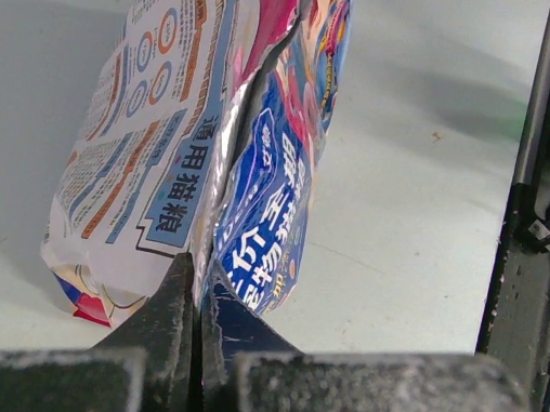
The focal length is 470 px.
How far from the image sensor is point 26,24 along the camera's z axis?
0.43m

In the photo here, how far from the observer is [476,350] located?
44.2 centimetres

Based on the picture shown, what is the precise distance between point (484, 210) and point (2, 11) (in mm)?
512

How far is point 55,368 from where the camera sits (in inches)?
1.23

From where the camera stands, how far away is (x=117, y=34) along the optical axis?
44.9 cm

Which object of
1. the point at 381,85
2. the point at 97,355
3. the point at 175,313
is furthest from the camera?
the point at 381,85

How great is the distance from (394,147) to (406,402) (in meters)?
0.46

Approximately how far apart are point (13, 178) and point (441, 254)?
39.8cm

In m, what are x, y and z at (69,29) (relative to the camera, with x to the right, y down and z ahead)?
(-0.205, -0.177, 0.441)

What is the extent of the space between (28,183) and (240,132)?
0.34 meters

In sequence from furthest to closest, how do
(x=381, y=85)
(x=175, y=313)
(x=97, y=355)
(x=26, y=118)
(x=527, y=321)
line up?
(x=381, y=85)
(x=527, y=321)
(x=26, y=118)
(x=175, y=313)
(x=97, y=355)

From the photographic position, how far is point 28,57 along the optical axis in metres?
0.42

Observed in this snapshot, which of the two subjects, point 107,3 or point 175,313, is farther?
point 107,3

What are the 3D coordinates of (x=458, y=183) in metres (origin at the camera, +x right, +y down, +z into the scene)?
(0.173, -0.022, 0.477)

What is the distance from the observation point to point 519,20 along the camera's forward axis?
0.54 m

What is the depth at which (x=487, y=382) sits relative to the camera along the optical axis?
0.04 m

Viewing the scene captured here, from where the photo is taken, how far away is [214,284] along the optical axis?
115 mm

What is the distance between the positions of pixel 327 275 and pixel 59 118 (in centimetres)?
28.8

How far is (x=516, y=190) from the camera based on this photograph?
1.589 ft

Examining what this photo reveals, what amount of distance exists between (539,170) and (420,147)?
11.3 cm

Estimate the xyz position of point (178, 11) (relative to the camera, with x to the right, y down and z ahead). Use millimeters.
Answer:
(-50, -99, 232)

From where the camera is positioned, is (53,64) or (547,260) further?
(547,260)

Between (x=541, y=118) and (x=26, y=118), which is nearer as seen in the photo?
(x=26, y=118)
